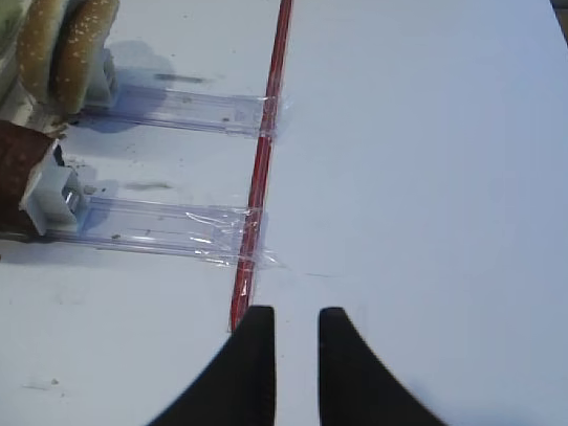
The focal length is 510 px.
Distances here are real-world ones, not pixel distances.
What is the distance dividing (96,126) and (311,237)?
180mm

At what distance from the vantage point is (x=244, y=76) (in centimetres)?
41.9

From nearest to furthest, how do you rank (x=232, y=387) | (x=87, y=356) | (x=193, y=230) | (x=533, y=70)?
(x=232, y=387)
(x=87, y=356)
(x=193, y=230)
(x=533, y=70)

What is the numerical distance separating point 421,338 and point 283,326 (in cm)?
8.1

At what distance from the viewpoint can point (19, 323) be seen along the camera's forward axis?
0.286 m

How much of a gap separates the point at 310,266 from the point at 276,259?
0.022m

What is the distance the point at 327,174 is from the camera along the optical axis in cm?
36.3

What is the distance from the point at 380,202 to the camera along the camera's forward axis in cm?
35.3

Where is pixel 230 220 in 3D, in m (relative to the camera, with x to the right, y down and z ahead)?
(-0.035, 0.005, 0.337)

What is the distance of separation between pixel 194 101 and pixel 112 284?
0.534 ft

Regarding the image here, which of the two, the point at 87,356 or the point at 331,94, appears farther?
the point at 331,94

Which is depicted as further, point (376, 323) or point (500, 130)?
point (500, 130)

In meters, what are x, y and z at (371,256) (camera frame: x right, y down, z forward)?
(0.056, 0.028, 0.326)

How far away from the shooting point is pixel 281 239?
0.328 m

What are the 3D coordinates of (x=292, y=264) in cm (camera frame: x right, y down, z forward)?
(0.6, 3.2, 31.8)

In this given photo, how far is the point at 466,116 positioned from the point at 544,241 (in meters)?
0.120

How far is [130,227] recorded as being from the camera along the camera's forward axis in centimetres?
32.9

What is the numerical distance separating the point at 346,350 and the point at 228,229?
0.243 m

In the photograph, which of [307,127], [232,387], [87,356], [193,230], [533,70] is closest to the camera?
[232,387]

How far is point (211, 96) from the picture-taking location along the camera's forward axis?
40.3 centimetres

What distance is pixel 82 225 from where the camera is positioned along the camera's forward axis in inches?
12.86

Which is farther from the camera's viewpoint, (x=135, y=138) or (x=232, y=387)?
(x=135, y=138)

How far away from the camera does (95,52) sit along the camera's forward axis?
33.5 cm
